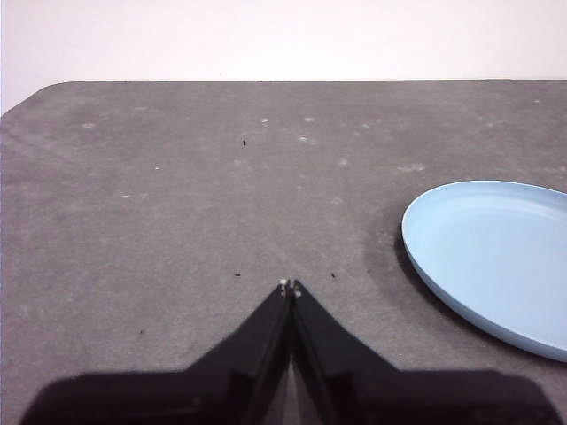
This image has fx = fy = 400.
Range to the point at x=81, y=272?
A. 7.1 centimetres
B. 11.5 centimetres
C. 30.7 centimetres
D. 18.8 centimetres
C
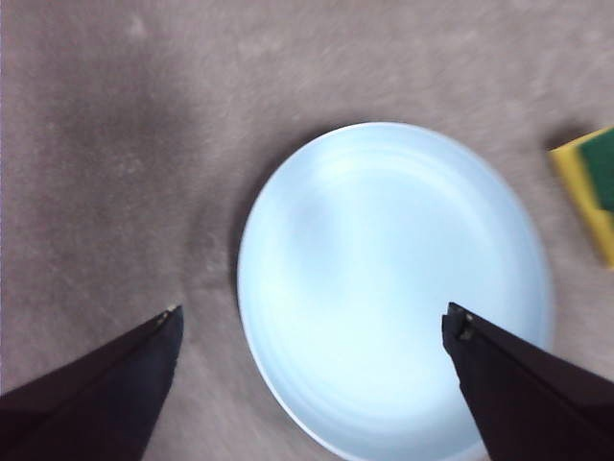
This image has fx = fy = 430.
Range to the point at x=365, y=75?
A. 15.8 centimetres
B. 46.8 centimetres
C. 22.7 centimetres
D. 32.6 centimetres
D
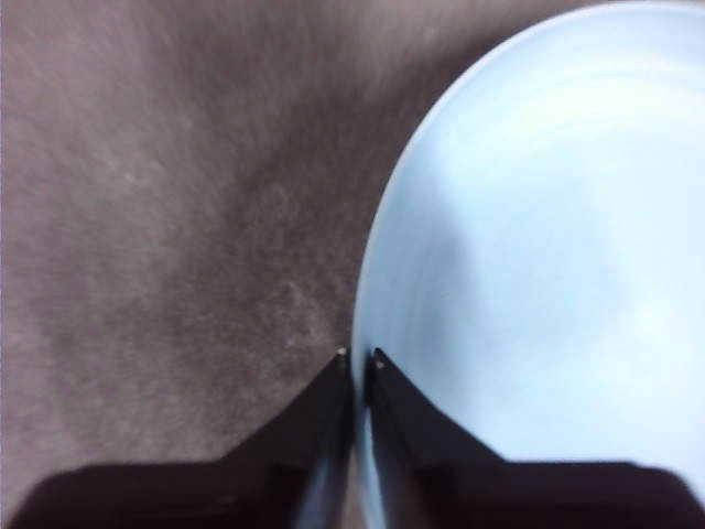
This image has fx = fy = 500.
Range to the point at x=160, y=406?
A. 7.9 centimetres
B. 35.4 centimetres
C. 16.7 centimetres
C
